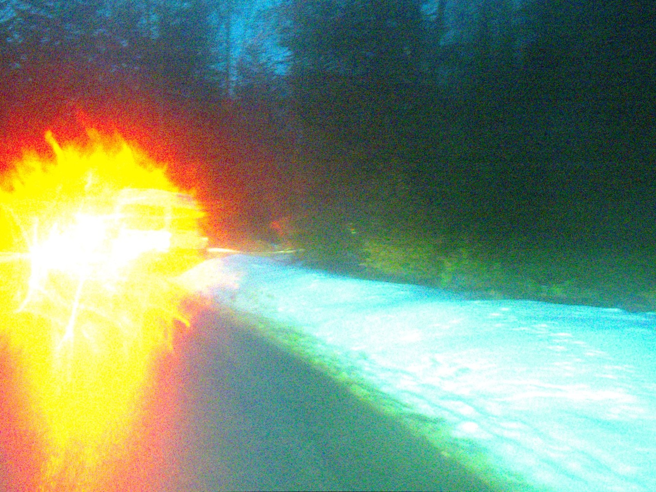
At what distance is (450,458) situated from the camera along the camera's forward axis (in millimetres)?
9099

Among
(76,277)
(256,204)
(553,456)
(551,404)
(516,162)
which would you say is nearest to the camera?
(553,456)

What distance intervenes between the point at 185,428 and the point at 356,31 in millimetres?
24945

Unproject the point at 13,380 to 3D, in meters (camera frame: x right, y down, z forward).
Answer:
(-2.90, 1.23, 12.95)

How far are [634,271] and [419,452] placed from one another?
11347mm

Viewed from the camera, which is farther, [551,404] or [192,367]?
[192,367]

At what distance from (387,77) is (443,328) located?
18088mm

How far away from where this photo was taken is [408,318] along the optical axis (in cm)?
1661

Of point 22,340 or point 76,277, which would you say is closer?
point 22,340

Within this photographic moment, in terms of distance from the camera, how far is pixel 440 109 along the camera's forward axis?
112 ft

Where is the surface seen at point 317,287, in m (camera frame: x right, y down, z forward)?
(-0.17, 0.69, 23.48)

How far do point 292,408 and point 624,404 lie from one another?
8.71 feet

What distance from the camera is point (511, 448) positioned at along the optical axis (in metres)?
9.23

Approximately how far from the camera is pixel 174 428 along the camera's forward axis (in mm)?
10145

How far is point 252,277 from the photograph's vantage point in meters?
29.6

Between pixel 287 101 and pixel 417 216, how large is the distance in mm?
10551

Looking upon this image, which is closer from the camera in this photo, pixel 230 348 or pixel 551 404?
pixel 551 404

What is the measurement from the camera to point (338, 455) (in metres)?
9.17

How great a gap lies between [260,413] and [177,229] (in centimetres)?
3555

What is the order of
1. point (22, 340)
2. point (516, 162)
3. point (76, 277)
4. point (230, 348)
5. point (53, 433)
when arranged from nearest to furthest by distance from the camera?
point (53, 433), point (230, 348), point (22, 340), point (516, 162), point (76, 277)

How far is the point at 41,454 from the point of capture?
9.03 m

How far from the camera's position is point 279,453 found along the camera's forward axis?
922 cm

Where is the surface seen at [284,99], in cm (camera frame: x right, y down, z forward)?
(-112, -372, 3576)
